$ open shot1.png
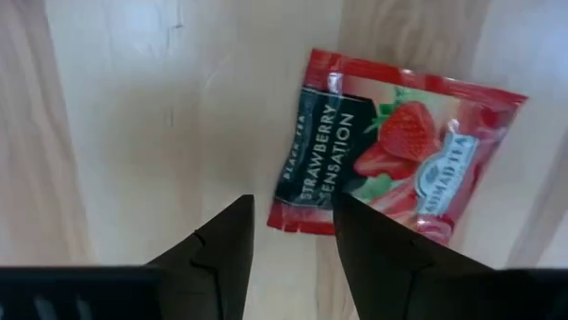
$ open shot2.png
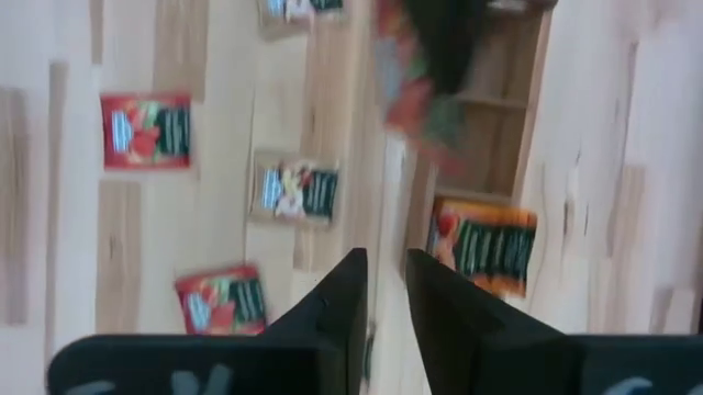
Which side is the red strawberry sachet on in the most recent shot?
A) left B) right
A

